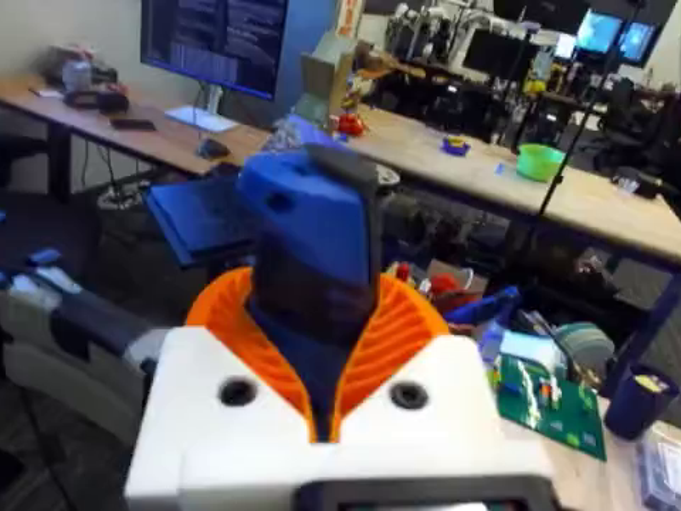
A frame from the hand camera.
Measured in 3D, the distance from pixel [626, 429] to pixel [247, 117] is 7 feet.
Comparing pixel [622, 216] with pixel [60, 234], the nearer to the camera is pixel [60, 234].
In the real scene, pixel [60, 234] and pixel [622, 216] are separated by 7 feet, point to point.
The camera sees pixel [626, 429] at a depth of 3 feet.
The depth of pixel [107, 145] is 5 feet.
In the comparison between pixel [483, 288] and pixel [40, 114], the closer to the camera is pixel [483, 288].
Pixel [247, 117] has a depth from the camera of 8 feet.
